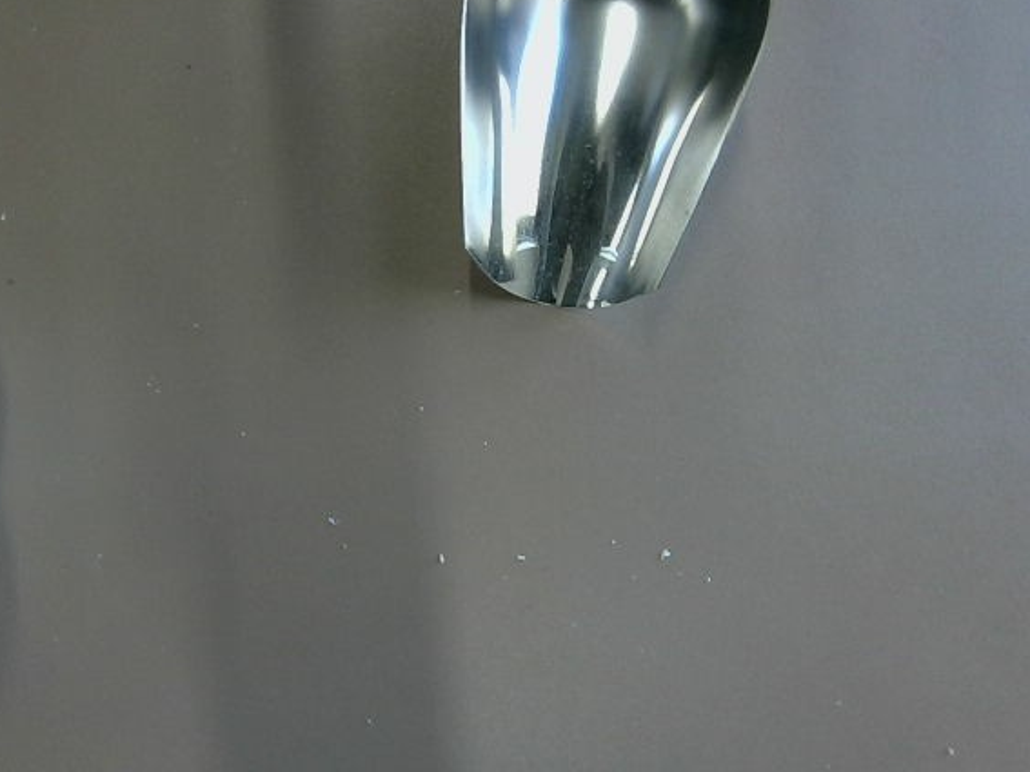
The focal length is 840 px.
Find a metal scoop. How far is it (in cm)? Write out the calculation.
Location: (616, 13)
Endpoints: (462, 104), (738, 104)
Span in the image = 738 − 462 = 276 px
Real span ≈ 9.1 cm
Depth = focal length × real span ÷ span in the image = 840 × 9.1 ÷ 276 = 27.7 cm
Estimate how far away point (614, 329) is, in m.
0.31
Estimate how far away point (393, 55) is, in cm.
31.1
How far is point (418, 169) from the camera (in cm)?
31.1
